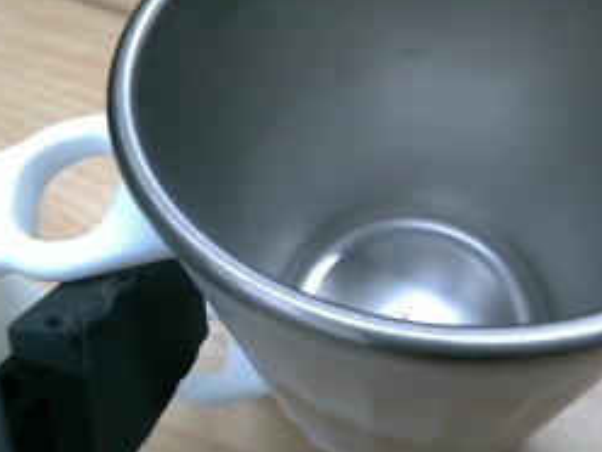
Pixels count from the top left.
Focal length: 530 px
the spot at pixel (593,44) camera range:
8 centimetres.
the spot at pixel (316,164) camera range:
11 centimetres.
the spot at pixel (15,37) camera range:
25 centimetres.
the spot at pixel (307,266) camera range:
12 centimetres.
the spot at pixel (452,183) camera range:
12 centimetres.
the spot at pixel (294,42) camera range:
9 centimetres.
